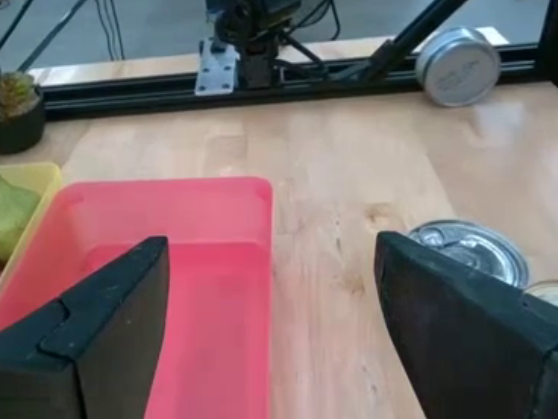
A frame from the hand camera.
- the can at (467, 242) distance (gripper tips): 12.1 inches
- end effector approach distance the pink bin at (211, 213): 11.8 inches
- end effector lateral offset to the pink bin: 0.9 inches to the left
